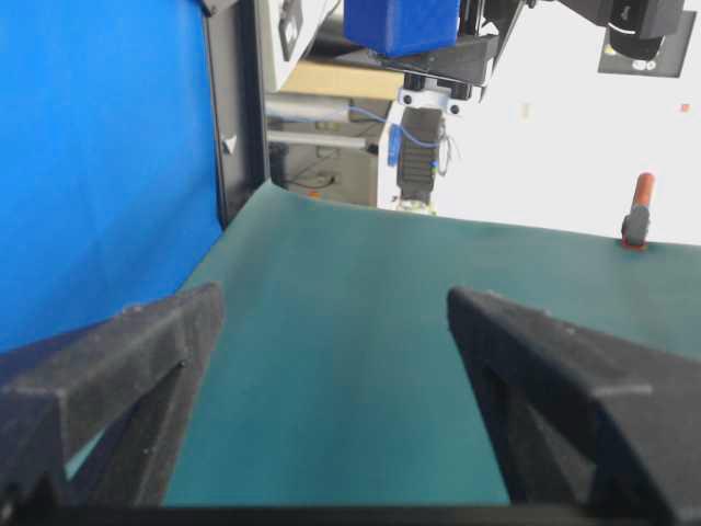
Is the camera closer to the spot at column 67, row 317 than to the spot at column 602, row 140? Reply YES or NO.
YES.
Is the camera closer to the spot at column 359, row 58 than to the spot at column 461, row 416? Reply YES or NO.
NO.
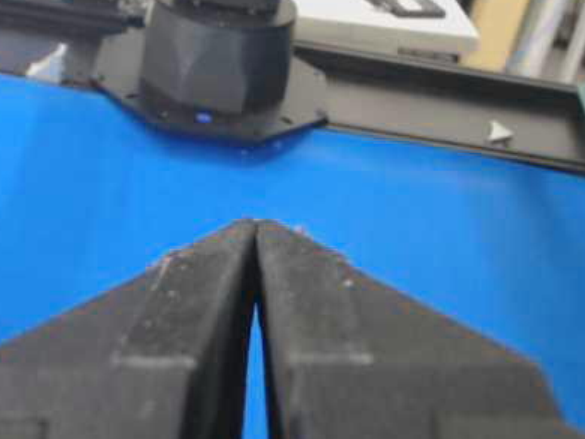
Is the camera closer to the spot at column 320, row 231 than to the spot at column 434, row 57? Reply YES or NO.
YES.
